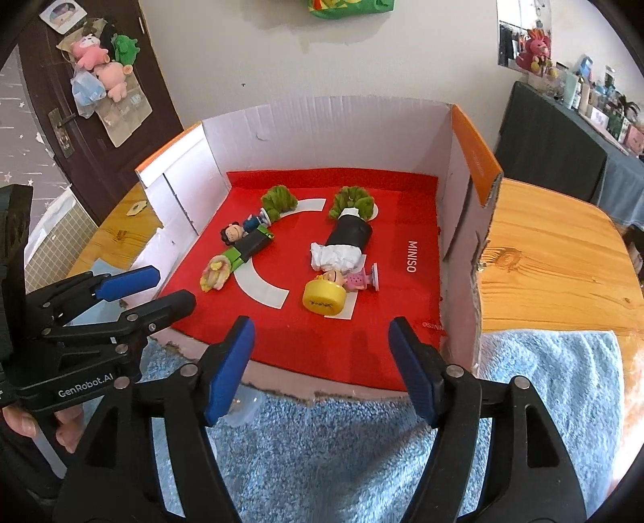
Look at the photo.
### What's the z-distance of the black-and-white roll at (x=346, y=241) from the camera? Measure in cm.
The black-and-white roll at (x=346, y=241) appears at a camera distance of 20.0 cm.

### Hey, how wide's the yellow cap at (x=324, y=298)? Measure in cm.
The estimated width of the yellow cap at (x=324, y=298) is 3.0 cm.

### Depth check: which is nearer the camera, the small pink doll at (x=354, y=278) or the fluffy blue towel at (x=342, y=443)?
In the depth comparison of the small pink doll at (x=354, y=278) and the fluffy blue towel at (x=342, y=443), the closer one is the fluffy blue towel.

